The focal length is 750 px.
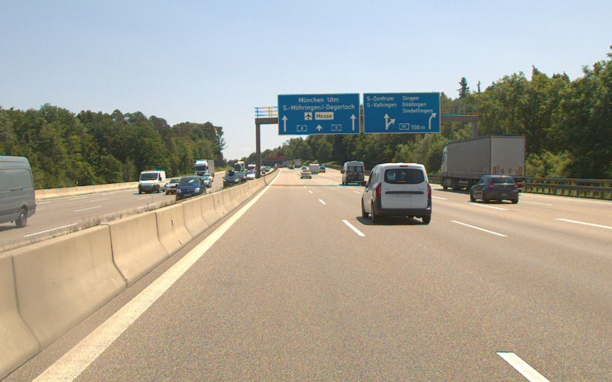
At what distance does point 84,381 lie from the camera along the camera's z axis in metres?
5.44

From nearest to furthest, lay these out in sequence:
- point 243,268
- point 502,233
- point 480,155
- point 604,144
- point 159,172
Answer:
point 243,268, point 502,233, point 480,155, point 604,144, point 159,172

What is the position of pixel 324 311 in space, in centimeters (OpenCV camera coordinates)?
(21, 126, 823)

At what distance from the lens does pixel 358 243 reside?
1603 cm

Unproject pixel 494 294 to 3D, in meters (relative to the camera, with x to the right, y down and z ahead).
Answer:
(2.36, 1.24, 9.38)

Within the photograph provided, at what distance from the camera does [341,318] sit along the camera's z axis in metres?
7.85

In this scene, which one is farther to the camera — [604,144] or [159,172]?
[159,172]

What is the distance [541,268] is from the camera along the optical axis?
12049 mm

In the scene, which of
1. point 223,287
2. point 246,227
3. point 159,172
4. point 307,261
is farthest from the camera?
point 159,172

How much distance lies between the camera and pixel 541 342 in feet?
22.5

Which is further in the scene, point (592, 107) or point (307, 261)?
point (592, 107)

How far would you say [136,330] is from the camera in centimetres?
719

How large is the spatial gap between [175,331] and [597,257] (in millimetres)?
9271

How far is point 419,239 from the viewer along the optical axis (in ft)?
56.0

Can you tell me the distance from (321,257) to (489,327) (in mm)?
6154

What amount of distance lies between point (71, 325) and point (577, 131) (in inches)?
2247

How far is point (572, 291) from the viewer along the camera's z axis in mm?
9752

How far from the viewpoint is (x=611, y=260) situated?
43.1 ft

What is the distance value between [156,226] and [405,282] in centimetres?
486

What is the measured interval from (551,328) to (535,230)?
12.8 metres

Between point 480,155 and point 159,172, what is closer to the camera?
point 480,155

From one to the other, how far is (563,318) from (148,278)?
5.70 m

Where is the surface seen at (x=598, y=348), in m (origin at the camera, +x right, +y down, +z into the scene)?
(2.55, 1.31, 6.56)
